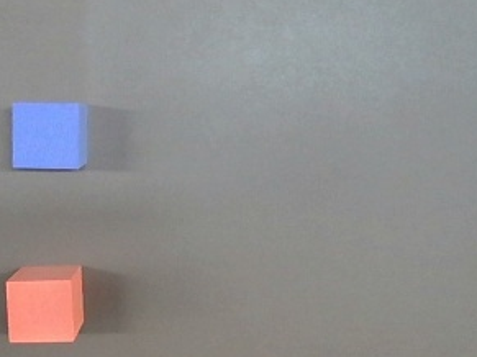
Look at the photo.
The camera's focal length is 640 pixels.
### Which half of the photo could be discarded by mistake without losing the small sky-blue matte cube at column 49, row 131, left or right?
right

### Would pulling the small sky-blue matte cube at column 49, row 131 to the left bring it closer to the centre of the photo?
no

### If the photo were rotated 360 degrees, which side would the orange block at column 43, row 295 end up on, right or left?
left

